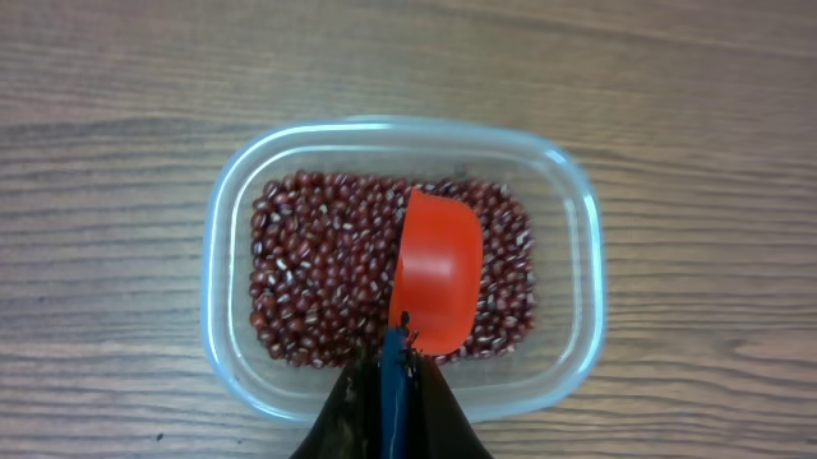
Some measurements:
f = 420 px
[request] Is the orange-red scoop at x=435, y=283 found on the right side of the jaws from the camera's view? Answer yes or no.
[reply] Yes
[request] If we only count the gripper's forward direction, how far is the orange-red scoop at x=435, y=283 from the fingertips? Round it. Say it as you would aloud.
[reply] Two inches
